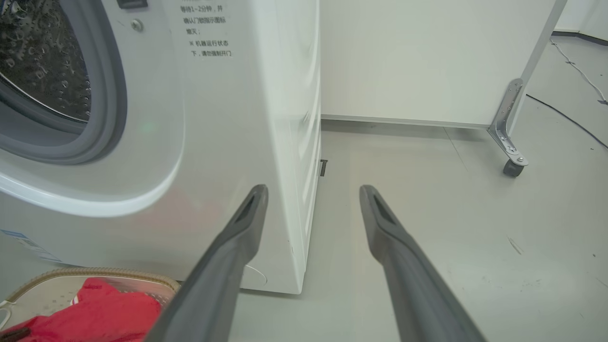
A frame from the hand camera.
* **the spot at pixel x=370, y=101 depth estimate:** 30.5 inches
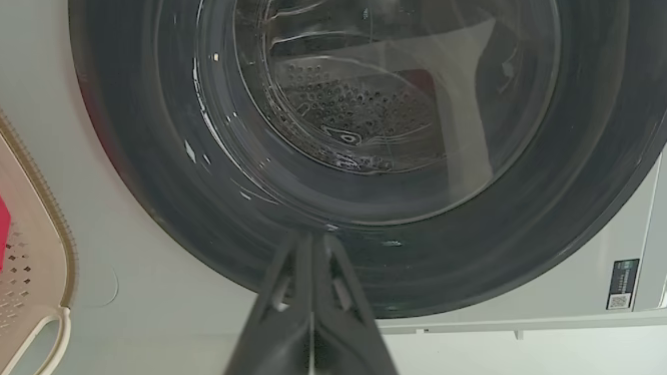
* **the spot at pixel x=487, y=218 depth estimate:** 16.6 inches
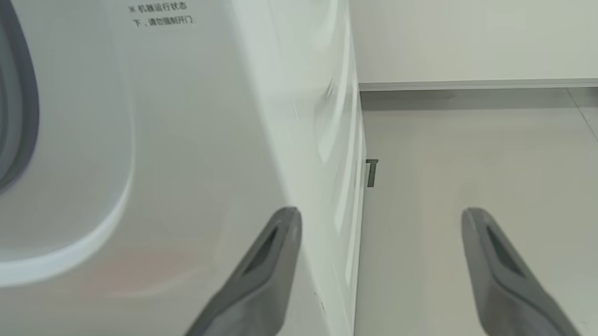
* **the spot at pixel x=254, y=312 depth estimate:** 3.0 inches
